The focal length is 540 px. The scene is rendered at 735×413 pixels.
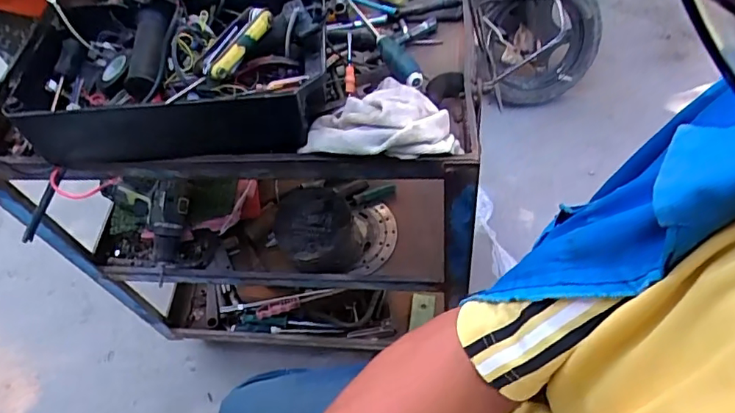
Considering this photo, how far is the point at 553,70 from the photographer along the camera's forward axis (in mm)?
1479

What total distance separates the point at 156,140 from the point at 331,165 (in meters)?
0.192

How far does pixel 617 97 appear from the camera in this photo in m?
1.545

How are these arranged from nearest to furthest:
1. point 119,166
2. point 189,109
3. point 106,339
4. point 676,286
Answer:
point 676,286 < point 189,109 < point 119,166 < point 106,339

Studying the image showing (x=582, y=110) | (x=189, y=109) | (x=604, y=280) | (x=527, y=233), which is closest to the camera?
(x=604, y=280)

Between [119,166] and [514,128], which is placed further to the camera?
[514,128]

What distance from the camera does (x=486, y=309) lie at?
380mm

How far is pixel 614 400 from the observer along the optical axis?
0.306 m

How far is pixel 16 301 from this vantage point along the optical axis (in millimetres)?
1235

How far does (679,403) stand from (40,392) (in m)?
1.269

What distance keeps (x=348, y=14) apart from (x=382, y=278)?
0.397 metres

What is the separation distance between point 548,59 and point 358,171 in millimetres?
1050

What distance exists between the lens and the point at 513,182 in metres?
1.406

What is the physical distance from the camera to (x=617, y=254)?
29.8cm

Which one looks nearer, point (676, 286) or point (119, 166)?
point (676, 286)

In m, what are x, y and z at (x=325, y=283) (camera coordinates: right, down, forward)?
(-0.065, 0.121, 0.851)

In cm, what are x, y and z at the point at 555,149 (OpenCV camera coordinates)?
(51.9, -15.7, 149.8)

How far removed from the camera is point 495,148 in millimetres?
1374

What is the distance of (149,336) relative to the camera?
47.52 inches

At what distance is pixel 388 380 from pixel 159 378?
3.214ft

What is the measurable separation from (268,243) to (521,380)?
62.6 centimetres

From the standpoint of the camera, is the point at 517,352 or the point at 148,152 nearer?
the point at 517,352

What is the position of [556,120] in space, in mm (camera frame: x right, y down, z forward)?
(527, -240, 1509)
